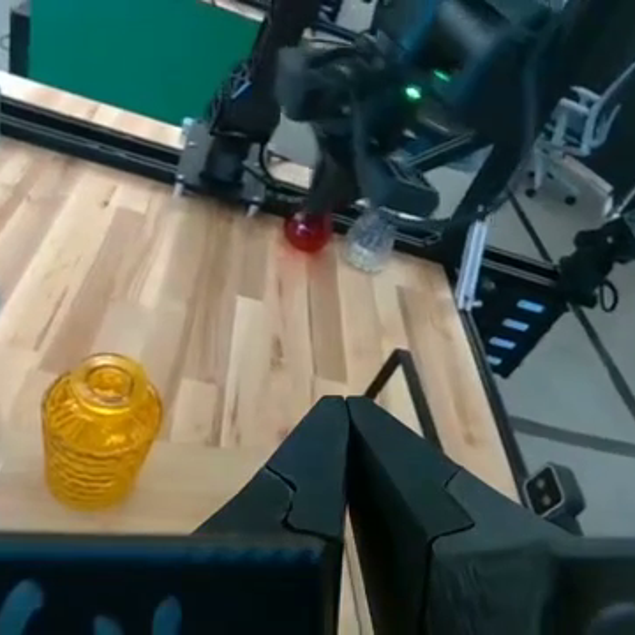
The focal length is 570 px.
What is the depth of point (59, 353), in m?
0.526
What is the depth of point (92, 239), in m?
0.660
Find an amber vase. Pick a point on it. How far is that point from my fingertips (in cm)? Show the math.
Where the fingertips would meet: pixel (351, 422), depth ≈ 11.0 cm
Amber vase: pixel (101, 399), depth ≈ 33.4 cm
Forward = object depth − fingertip depth = 33.4 − 11.0 = 22.4 cm
Right of the fingertips ≈ -12.5 cm
Down from the fingertips ≈ 2.6 cm
Distance = √(forward² + right² + down²) = √(22.4² + (-12.5)² + 2.6²) = 25.8 cm
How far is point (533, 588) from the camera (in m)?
0.040
